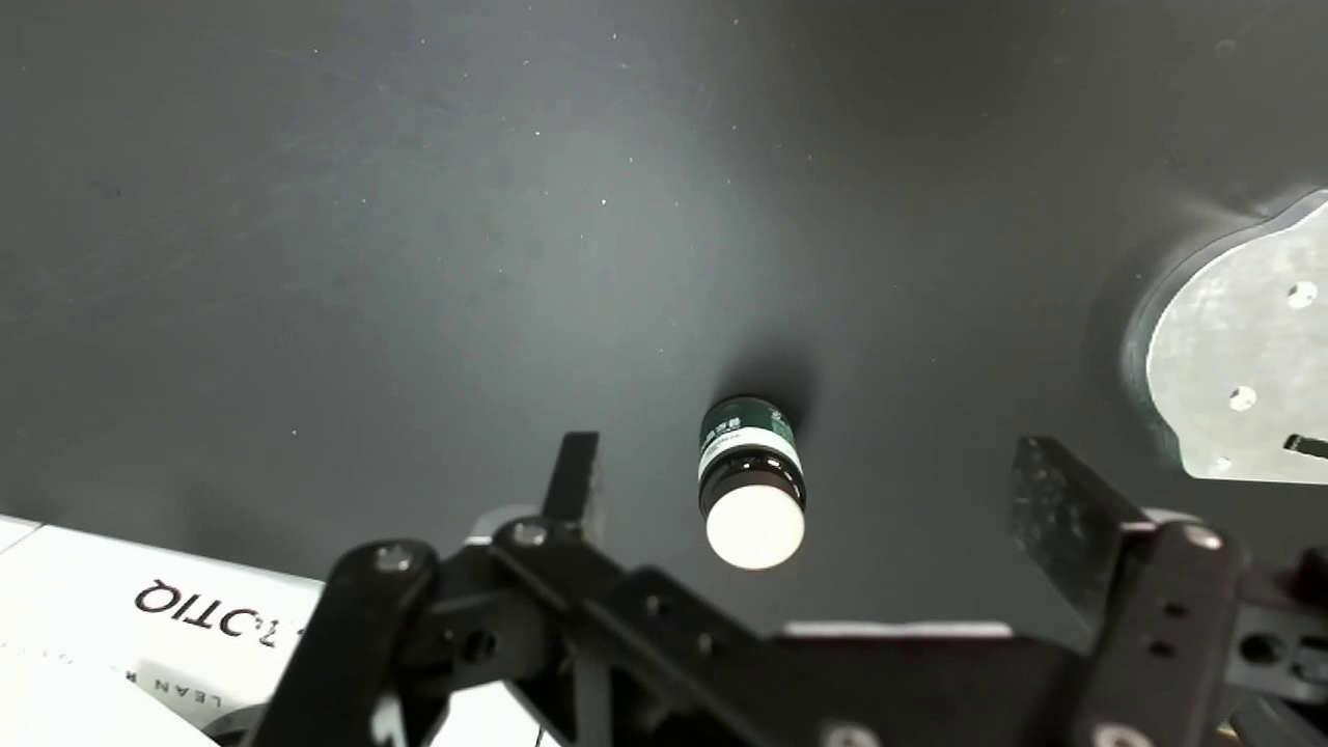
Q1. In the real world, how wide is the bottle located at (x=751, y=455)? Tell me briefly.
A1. About 6.1cm, judging by the image.

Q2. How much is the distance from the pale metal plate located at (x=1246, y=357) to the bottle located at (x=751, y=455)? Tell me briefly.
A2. Just about 32.0cm.

